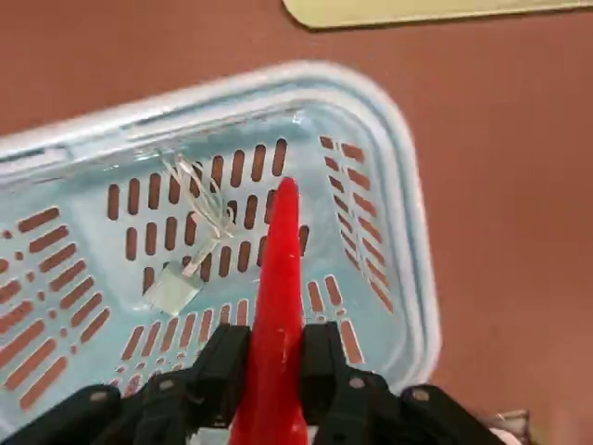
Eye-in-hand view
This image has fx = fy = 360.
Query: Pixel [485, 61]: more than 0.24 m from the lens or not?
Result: Yes
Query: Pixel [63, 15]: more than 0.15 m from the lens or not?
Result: Yes
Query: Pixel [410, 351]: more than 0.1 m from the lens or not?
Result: Yes
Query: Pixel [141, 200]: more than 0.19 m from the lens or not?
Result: Yes
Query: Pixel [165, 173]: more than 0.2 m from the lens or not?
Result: Yes
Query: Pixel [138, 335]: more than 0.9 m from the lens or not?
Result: No
